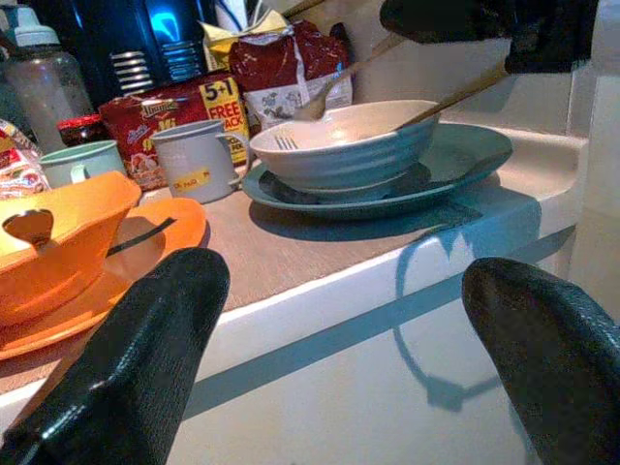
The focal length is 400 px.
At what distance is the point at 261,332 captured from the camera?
244 mm

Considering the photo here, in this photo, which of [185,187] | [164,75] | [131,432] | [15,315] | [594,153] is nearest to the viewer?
[131,432]

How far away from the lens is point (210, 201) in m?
0.435

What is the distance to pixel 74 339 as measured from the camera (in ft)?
0.752

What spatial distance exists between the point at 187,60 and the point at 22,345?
59.3 centimetres

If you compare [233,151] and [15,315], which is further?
[233,151]

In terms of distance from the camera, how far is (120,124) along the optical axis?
501 mm

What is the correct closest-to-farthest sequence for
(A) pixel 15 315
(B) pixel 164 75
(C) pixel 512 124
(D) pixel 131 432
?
1. (D) pixel 131 432
2. (A) pixel 15 315
3. (C) pixel 512 124
4. (B) pixel 164 75

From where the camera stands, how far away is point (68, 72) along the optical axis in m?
0.559

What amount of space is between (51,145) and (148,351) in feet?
2.056

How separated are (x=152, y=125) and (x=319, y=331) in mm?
378

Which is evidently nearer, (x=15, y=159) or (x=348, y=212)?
(x=348, y=212)

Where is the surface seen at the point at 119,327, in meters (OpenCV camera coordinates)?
(-0.032, 0.015, 0.064)

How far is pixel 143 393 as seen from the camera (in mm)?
62

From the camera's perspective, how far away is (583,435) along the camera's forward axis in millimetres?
63

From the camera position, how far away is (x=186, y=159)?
1.355 feet

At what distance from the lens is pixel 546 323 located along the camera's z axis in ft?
0.234

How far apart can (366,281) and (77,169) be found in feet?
1.061

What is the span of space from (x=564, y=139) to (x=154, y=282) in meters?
0.337

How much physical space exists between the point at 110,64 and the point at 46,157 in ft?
0.912

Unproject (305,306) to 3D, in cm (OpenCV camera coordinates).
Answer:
(-0.5, 4.6, 25.0)

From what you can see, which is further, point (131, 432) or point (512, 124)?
point (512, 124)

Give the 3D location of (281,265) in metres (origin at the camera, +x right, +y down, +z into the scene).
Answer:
(-0.023, 0.023, 0.278)
